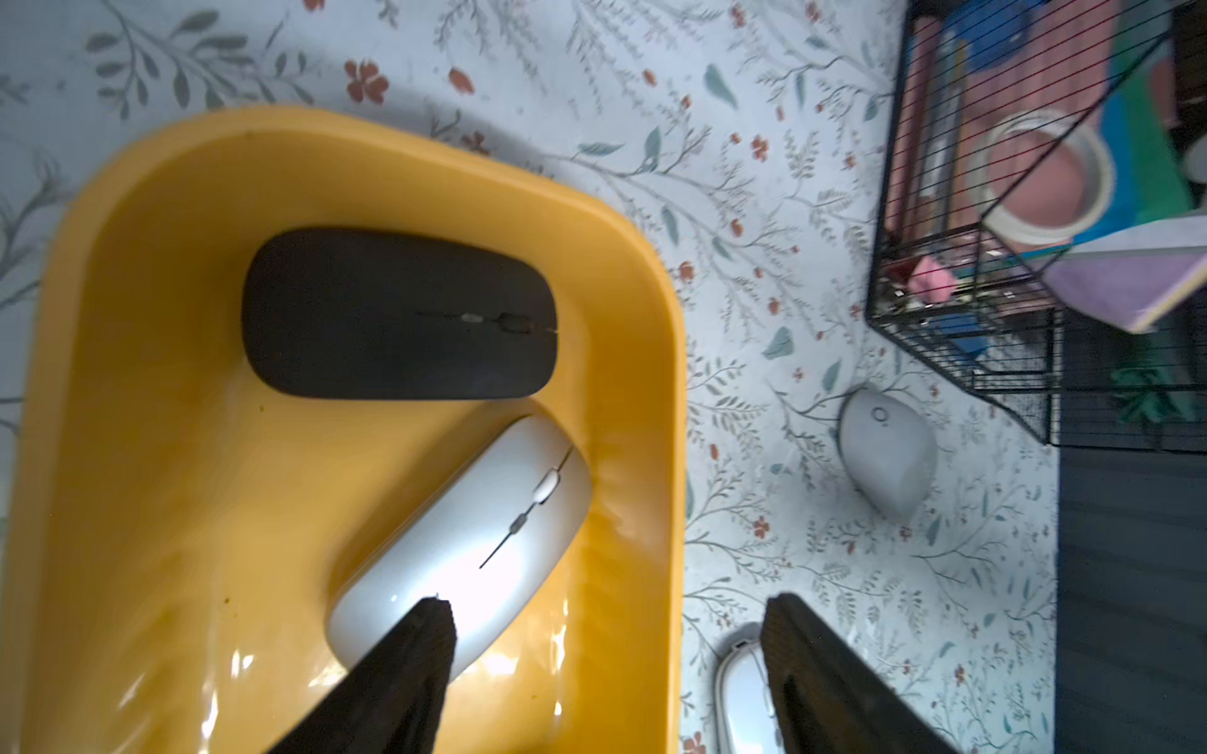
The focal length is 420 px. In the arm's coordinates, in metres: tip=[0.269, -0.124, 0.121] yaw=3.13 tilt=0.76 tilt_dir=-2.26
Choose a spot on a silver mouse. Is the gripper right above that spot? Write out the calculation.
Silver mouse: pixel (470, 541)
Going straight down, the gripper lands at: (501, 536)
Gap right in the picture ≈ -0.011 m
Gap up in the picture ≈ 0.001 m
Picture right, in the arm's axes = (cos(yaw), sin(yaw)) = (cos(3.13), sin(3.13)) = (-1.000, 0.012)
Picture up, in the arm's axes = (-sin(yaw), cos(yaw)) = (-0.012, -1.000)
Move = gap right × picture right + gap up × picture up = -0.011 × (-1.000, 0.012) + 0.001 × (-0.012, -1.000) = (0.011, -0.001) m
New position = tip + move = (0.269, -0.124) + (0.011, -0.001) = (0.280, -0.125) m
Length of the move = √(0.011² + (-0.001)²) = 0.011 m
Lined up (within 0.02 m)? 0.011 < 0.02, so yes
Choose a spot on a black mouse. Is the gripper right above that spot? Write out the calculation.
Black mouse: pixel (390, 313)
Going straight down, the gripper lands at: (501, 536)
Gap right in the picture ≈ -0.040 m
Gap up in the picture ≈ 0.077 m
Picture right, in the arm's axes = (cos(yaw), sin(yaw)) = (cos(3.13), sin(3.13)) = (-1.000, 0.012)
Picture up, in the arm's axes = (-sin(yaw), cos(yaw)) = (-0.012, -1.000)
Move = gap right × picture right + gap up × picture up = -0.040 × (-1.000, 0.012) + 0.077 × (-0.012, -1.000) = (0.039, -0.077) m
New position = tip + move = (0.269, -0.124) + (0.039, -0.077) = (0.308, -0.201) m
Length of the move = √(0.039² + (-0.077)²) = 0.086 m
Lined up (within 0.02 m)? 0.086 ≥ 0.02, so no
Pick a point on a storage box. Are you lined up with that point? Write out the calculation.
Storage box: pixel (130, 456)
Going straight down, the gripper lands at: (501, 536)
Gap right in the picture ≈ -0.097 m
Gap up in the picture ≈ 0.034 m
Picture right, in the arm's axes = (cos(yaw), sin(yaw)) = (cos(3.13), sin(3.13)) = (-1.000, 0.012)
Picture up, in the arm's axes = (-sin(yaw), cos(yaw)) = (-0.012, -1.000)
Move = gap right × picture right + gap up × picture up = -0.097 × (-1.000, 0.012) + 0.034 × (-0.012, -1.000) = (0.097, -0.035) m
New position = tip + move = (0.269, -0.124) + (0.097, -0.035) = (0.366, -0.159) m
Length of the move = √(0.097² + (-0.035)²) = 0.103 m
Lined up (within 0.02 m)? 0.103 ≥ 0.02, so no
